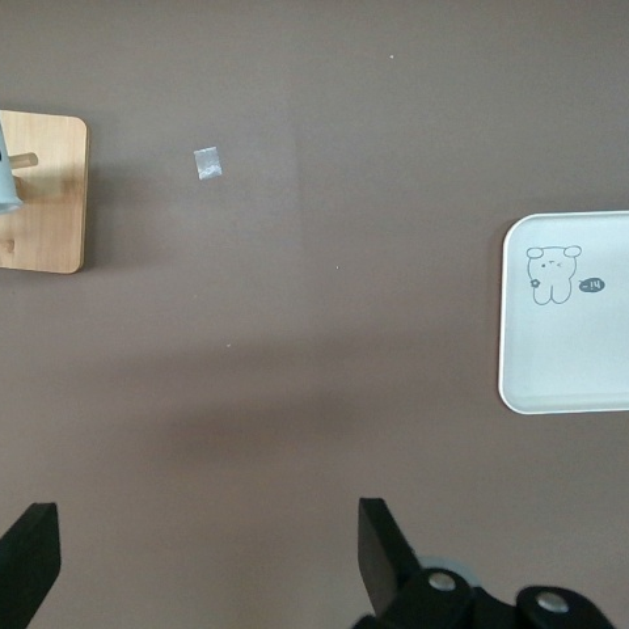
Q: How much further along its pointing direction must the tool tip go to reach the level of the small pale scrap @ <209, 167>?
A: Approx. 38.6 cm.
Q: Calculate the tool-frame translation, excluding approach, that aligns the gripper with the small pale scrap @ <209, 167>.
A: 2.7 cm to the left and 19.0 cm up.
